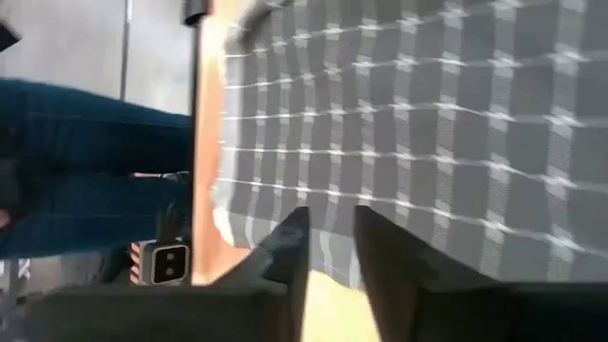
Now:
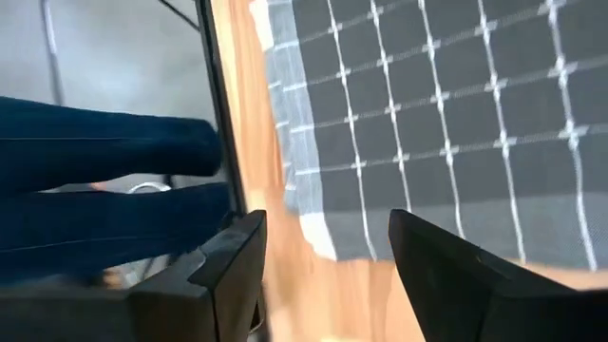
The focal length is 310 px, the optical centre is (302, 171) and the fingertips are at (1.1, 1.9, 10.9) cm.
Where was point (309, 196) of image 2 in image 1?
[224, 197]
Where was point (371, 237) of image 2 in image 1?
[252, 234]
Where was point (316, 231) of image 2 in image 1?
[223, 222]
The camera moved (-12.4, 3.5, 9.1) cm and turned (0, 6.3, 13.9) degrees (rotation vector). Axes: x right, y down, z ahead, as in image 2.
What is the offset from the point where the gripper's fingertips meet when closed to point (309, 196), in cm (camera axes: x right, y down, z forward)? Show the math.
Match in image 1: (224, 197)
Lens distortion: small
With the camera's turn undone = (224, 197) rotated by (0, -6.3, -13.9) degrees = (196, 221)
Disparity in x = 196 - 309 = -113 px
Pixels from centre = 196 - 302 = -106 px
Depth = (focal length * move right - pixels from centre * move ahead) / disparity = (310 * (-12.4) - (-106) * 9.1) / (-113) = (-3844 - (-964.6)) / (-113) = -2879.4 / (-113) = 25.5 cm
Right of the camera = (x - centre x) * depth / focal length = (309 - 302) * 25.5 / 310 = 0.6 cm
Down from the camera = (y - centre y) * depth / focal length = (196 - 171) * 25.5 / 310 = 2.1 cm
Offset = (right, down, depth) - fingertips = (0.6, 2.1, 25.5) - (1.1, 1.9, 10.9) = (-0.5, 0.2, 14.6) cm
Would closing now pinch that exact spot? no
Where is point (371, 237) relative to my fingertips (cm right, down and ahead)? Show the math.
Match in image 1: (252, 234)
Lens distortion: small
With the camera's turn undone = (252, 234) rotated by (0, -6.3, -13.9) degrees = (234, 250)
Disparity in x = 234 - 371 = -137 px
Pixels from centre = 234 - 302 = -68 px
Depth = (focal length * move right - pixels from centre * move ahead) / disparity = (310 * (-12.4) - (-68) * 9.1) / (-137) = (-3844 - (-618.8)) / (-137) = -3225.2 / (-137) = 23.5 cm
Right of the camera = (x - centre x) * depth / focal length = (371 - 302) * 23.5 / 310 = 5.2 cm
Down from the camera = (y - centre y) * depth / focal length = (237 - 171) * 23.5 / 310 = 5.0 cm
Offset = (right, down, depth) - fingertips = (5.2, 5.0, 23.5) - (1.1, 1.9, 10.9) = (4.1, 3.1, 12.6) cm
Would closing now pinch that exact spot? no
